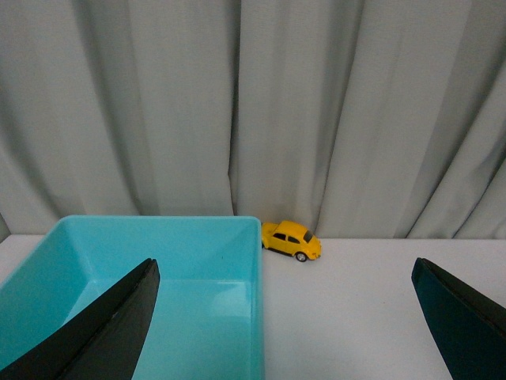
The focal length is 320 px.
* **the toy at (292, 241) depth (from camera):** 46 cm
* **the toy at (292, 241) lateral side:** right
